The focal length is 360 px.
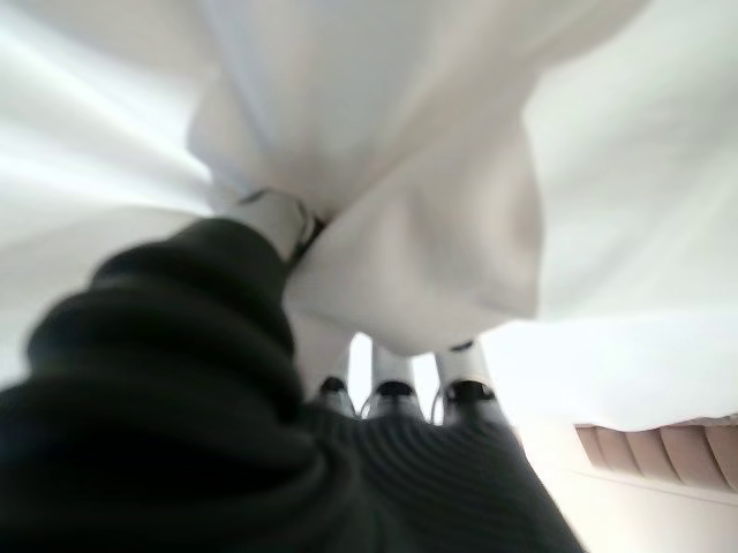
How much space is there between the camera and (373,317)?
110 mm

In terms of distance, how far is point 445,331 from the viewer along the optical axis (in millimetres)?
114

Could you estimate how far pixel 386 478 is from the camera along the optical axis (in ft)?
0.198

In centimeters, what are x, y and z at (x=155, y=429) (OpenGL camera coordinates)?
(-2.3, -2.2, -4.5)

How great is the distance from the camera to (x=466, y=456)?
6.9 cm

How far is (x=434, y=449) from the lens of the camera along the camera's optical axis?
0.069 meters

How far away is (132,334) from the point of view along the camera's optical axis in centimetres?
5.1

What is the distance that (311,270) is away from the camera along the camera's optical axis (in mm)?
108

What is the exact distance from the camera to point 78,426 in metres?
0.043

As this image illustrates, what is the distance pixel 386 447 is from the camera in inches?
2.65
